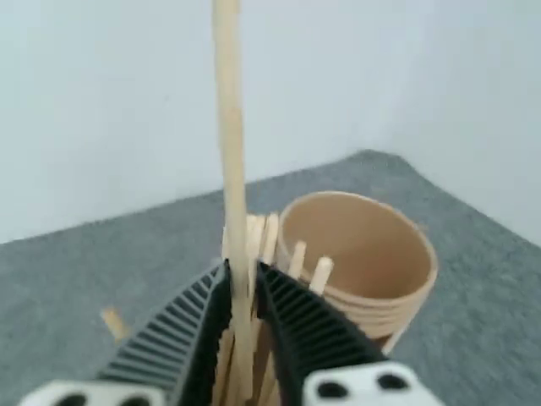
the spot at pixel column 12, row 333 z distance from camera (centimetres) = 29.8
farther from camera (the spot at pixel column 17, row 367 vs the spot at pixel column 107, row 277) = spot at pixel column 107, row 277
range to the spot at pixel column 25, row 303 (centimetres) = 32.3
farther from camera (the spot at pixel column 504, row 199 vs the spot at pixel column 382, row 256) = spot at pixel column 504, row 199
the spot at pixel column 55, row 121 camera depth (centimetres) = 33.8
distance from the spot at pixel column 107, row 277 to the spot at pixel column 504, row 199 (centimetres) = 53.6
